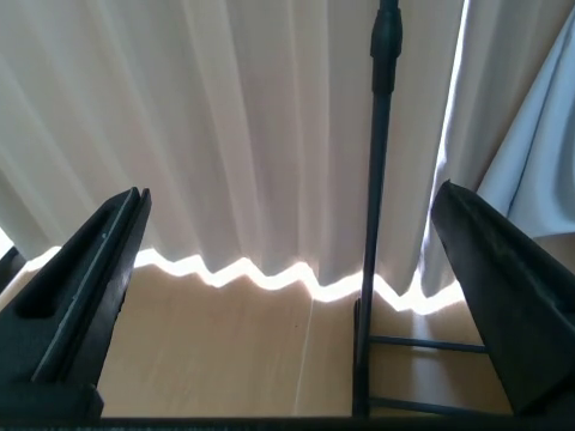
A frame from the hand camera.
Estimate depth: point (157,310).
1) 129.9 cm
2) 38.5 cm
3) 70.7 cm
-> 1
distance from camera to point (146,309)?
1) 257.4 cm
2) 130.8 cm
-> 2
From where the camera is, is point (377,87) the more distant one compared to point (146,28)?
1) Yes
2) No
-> 2
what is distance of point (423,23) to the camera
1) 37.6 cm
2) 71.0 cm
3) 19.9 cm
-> 2
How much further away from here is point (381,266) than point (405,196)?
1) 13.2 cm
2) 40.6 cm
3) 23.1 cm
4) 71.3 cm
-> 3
